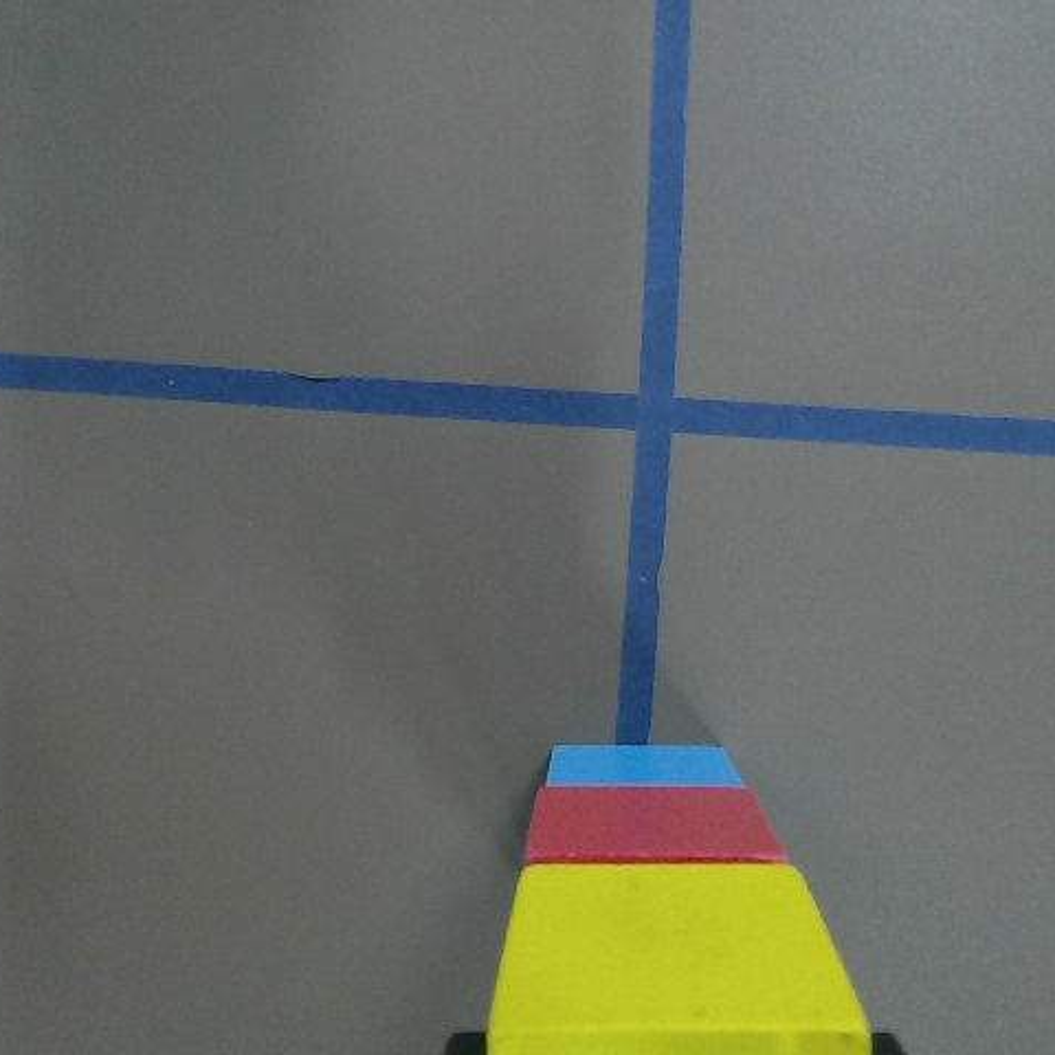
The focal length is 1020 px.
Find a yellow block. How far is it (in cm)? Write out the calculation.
Position in the image: (627, 957)
Endpoints: (502, 959), (838, 959)
Span in the image = 838 - 502 = 336 px
Physical span ~ 5.5 cm
Depth = focal length * physical span / span in the image = 1020 * 5.5 / 336 = 16.7 cm
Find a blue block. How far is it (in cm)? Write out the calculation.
Position in the image: (616, 763)
Endpoints: (550, 765), (733, 765)
Span in the image = 733 - 550 = 183 px
Physical span ~ 4.8 cm
Depth = focal length * physical span / span in the image = 1020 * 4.8 / 183 = 26.8 cm
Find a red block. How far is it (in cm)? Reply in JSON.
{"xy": [583, 825], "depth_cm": 21.4}
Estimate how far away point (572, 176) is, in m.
0.288
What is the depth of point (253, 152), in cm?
28.8
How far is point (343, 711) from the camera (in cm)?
29.1
